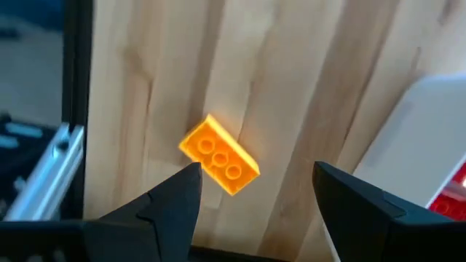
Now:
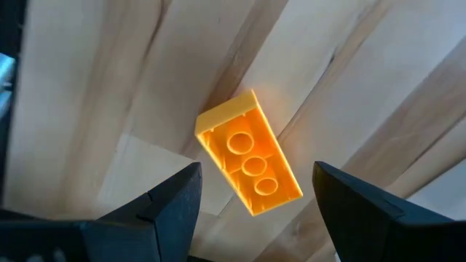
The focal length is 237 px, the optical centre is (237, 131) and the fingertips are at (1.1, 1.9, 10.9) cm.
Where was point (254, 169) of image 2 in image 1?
[221, 161]
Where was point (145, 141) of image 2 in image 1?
[158, 161]
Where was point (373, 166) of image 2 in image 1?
[316, 149]
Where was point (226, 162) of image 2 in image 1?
[204, 161]
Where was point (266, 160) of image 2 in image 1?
[227, 153]
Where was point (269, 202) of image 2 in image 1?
[239, 183]
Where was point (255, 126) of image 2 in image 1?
[212, 132]
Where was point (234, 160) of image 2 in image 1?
[208, 158]
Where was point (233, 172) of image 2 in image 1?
[210, 166]
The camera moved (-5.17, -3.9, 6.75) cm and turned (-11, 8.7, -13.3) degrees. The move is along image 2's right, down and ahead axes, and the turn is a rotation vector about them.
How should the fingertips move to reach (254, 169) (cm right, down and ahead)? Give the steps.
In image 1: (221, 161)
Lens distortion: small
Corrected for the turn = (221, 161) rotated by (11, -8.7, 13.3) degrees = (183, 107)
Parallax in x = 183 - 254 = -71 px
Pixels from centre = 183 - 237 = -54 px
Depth = (focal length * move right - pixels from centre * move ahead) / parallax = (237 * (-5.17) - (-54) * 6.75) / (-71) = (-1225.29 - (-364.5)) / (-71) = -860.79 / (-71) = 12.1 cm
Right of the camera = (x - centre x) * depth / focal length = (254 - 237) * 12.1 / 237 = 0.9 cm
Down from the camera = (y - centre y) * depth / focal length = (169 - 131) * 12.1 / 237 = 1.9 cm
From the fingertips = (right, down, depth) - fingertips = (0.9, 1.9, 12.1) - (1.1, 1.9, 10.9) = (-0.2, 0.0, 1.2) cm
Between the fingers? maybe
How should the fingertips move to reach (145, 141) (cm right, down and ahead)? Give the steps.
In image 1: (158, 161)
Lens distortion: small
Corrected for the turn = (158, 161) rotated by (11, -8.7, 13.3) degrees = (116, 91)
Parallax in y = 91 - 141 = -50 px
Pixels from centre = 91 - 131 = -40 px
Depth = (focal length * move down - pixels from centre * move ahead) / parallax = (237 * (-3.9) - (-40) * 6.75) / (-50) = (-924.3 - (-270)) / (-50) = -654.3 / (-50) = 13.1 cm
Right of the camera = (x - centre x) * depth / focal length = (145 - 237) * 13.1 / 237 = -5.1 cm
Down from the camera = (y - centre y) * depth / focal length = (141 - 131) * 13.1 / 237 = 0.6 cm
From the fingertips = (right, down, depth) - fingertips = (-5.1, 0.6, 13.1) - (1.1, 1.9, 10.9) = (-6.2, -1.3, 2.2) cm
Between the fingers? no
